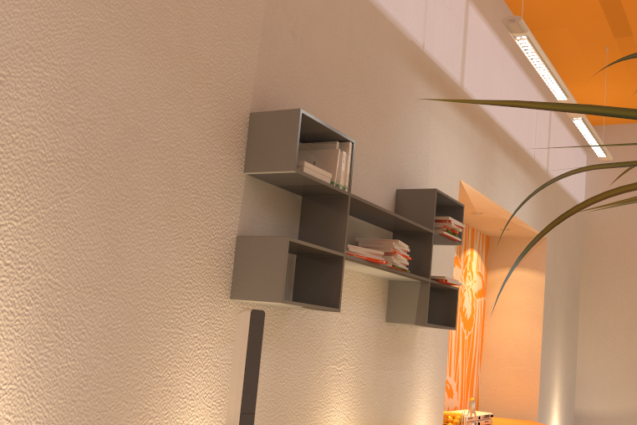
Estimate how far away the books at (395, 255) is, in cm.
390.2
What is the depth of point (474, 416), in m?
6.487
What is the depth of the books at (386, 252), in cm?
390.0
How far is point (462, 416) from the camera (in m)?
6.186
